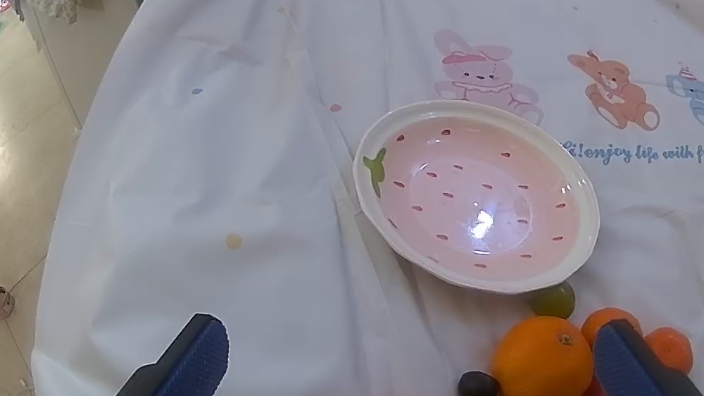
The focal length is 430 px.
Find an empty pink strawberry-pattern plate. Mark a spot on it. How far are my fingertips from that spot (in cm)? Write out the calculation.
Where the fingertips would meet: at (409, 309), depth ≈ 13.1 cm
Empty pink strawberry-pattern plate: at (572, 261), depth ≈ 29.4 cm
Forward = object depth - fingertip depth = 29.4 - 13.1 = 16.3 cm
Right of the fingertips ≈ 11.7 cm
Down from the fingertips ≈ 1.2 cm
Total distance = sqrt(forward^2 + right^2 + down^2) = sqrt(16.3^2 + 11.7^2 + 1.2^2) = 20.1 cm
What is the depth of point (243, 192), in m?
0.291
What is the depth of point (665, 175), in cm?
39.0
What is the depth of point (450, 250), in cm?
31.1
